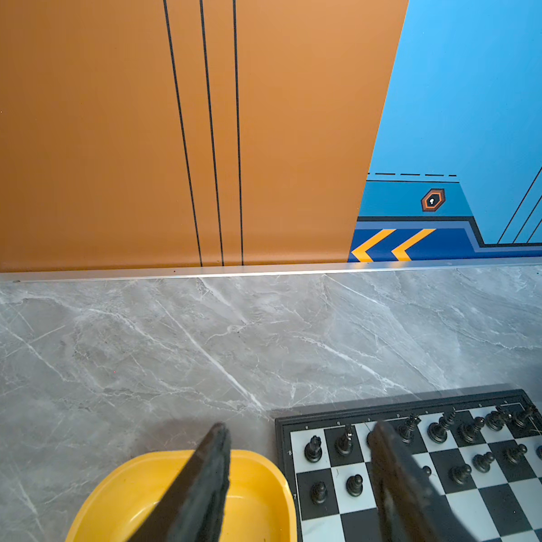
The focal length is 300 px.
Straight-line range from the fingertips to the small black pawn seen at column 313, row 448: 23.5 centimeters.
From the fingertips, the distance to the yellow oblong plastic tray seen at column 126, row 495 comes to 25.8 centimeters.
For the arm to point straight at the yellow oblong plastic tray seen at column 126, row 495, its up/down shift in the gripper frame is 19.2 centimeters down.
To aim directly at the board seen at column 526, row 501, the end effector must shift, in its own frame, down.
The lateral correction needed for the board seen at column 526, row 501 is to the right.
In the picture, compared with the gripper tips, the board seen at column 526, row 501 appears lower.
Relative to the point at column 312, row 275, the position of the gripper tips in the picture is lower.
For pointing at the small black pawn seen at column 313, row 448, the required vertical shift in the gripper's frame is down.
